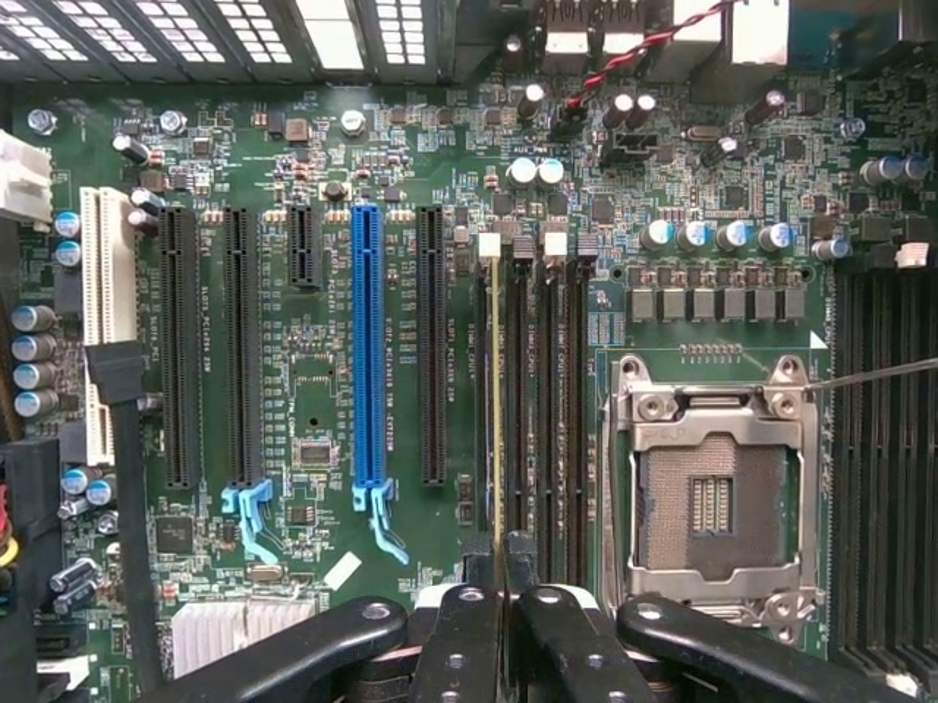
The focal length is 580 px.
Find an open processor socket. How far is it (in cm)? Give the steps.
Position in the image: (713, 484)
Endpoints: (631, 500), (817, 496)
Size in pixels = sqrt((817 - 631)**2 + (500 - 496)**2) = 186 px
Actual size ~ 6.6 cm
Depth = focal length * actual size / size in pixels = 580 * 6.6 / 186 = 20.6 cm
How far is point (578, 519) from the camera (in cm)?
19.6
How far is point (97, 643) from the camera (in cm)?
19.3
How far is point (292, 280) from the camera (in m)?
0.183
